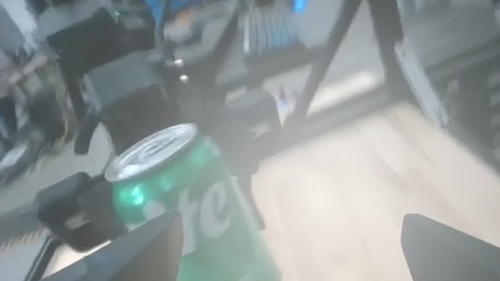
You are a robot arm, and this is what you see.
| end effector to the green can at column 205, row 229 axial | 7.2 cm |
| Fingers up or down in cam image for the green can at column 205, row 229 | down |
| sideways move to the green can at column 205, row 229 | 3.8 cm left |
